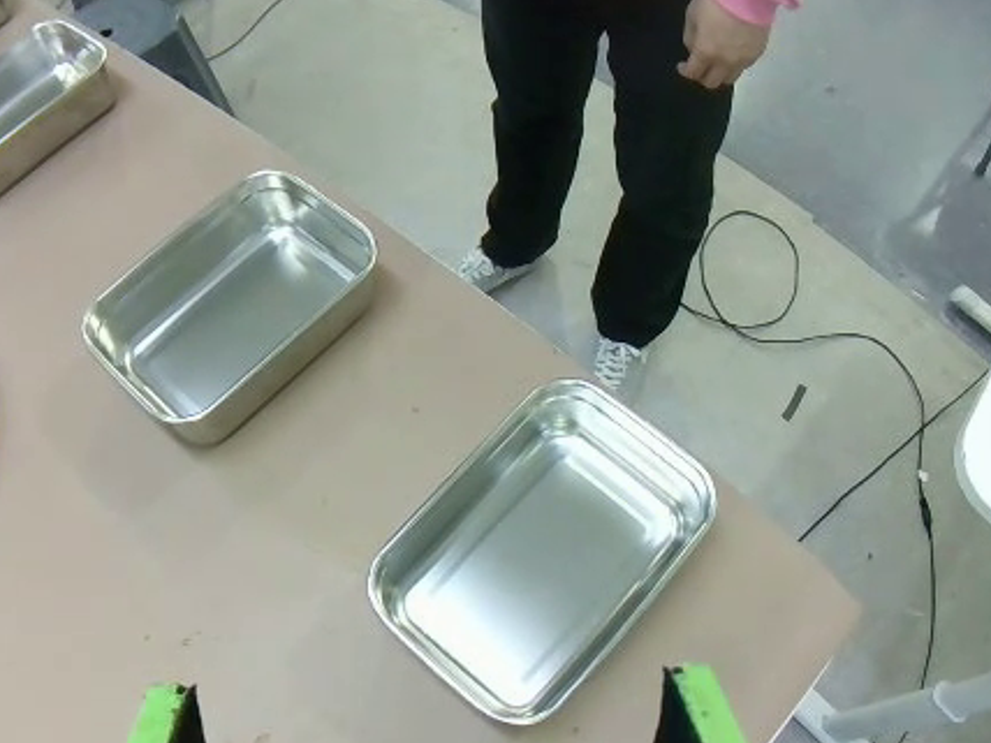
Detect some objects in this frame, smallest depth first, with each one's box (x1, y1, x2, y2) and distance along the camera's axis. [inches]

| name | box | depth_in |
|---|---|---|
| silver metal tray | [368, 380, 715, 724] | 19.6 |
| silver metal tray | [81, 171, 377, 444] | 23.1 |

